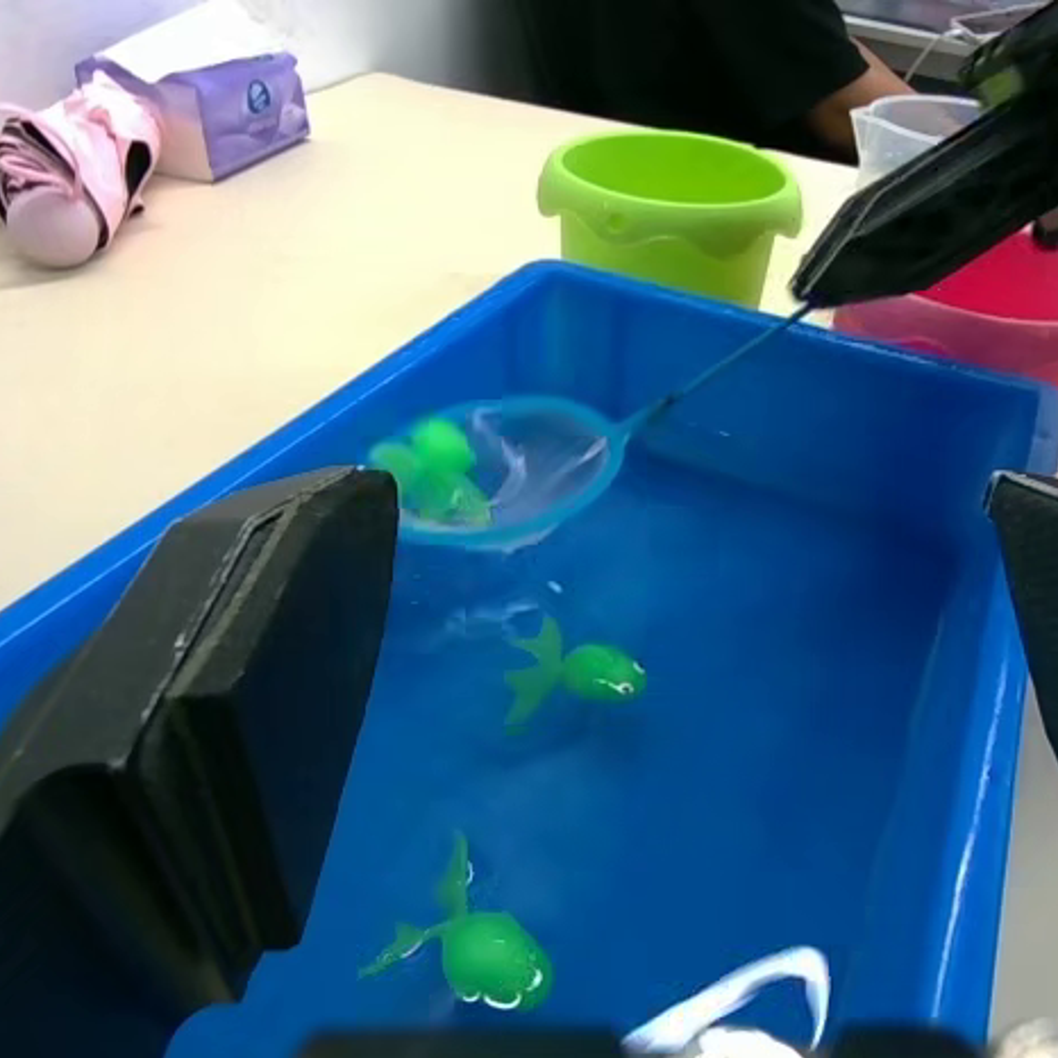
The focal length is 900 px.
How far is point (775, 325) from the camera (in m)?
0.277
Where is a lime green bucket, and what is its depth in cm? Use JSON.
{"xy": [670, 207], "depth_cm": 33.9}
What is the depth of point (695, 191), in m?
0.431
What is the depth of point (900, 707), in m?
0.258
